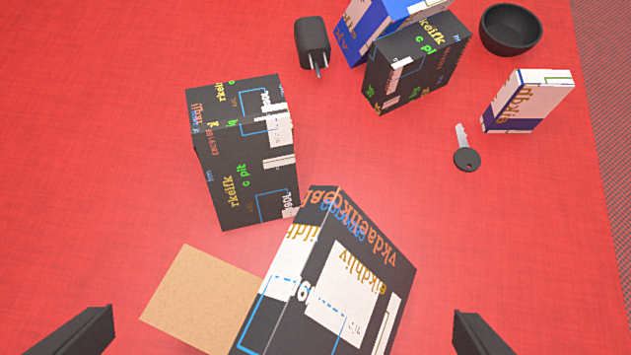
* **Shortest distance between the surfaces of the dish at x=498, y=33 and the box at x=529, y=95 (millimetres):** 62 mm
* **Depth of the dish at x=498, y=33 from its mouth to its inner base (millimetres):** 19 mm
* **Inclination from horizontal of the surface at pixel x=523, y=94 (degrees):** 90°
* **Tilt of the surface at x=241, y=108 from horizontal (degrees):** 0°
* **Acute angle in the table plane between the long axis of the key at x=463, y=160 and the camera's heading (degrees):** 16°
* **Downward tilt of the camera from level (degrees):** 64°
